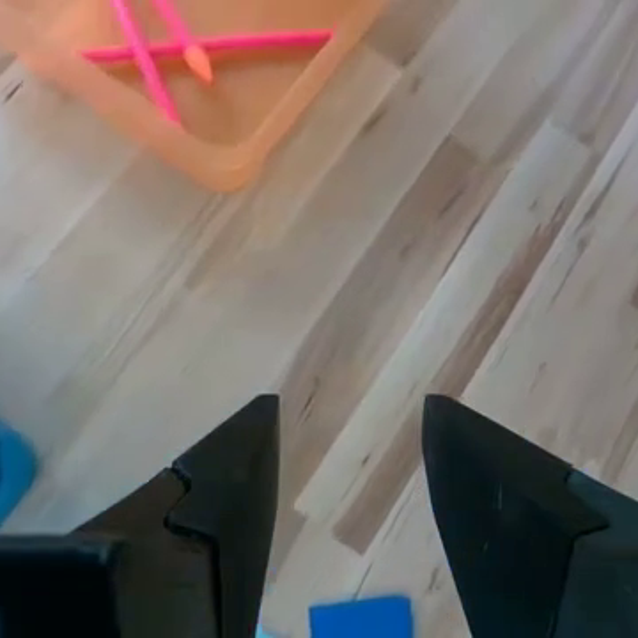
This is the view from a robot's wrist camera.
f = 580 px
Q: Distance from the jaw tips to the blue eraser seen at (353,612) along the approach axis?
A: 122 millimeters.
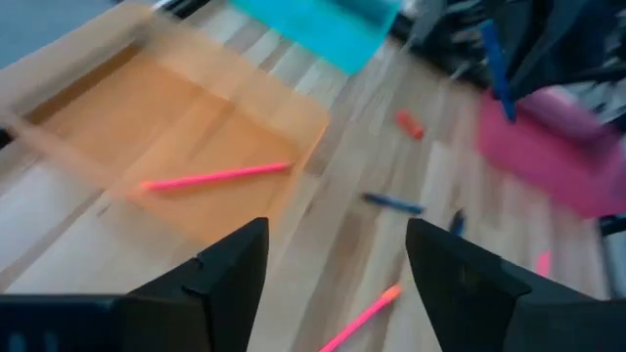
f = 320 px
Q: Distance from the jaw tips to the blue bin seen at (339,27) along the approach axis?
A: 420 millimeters.
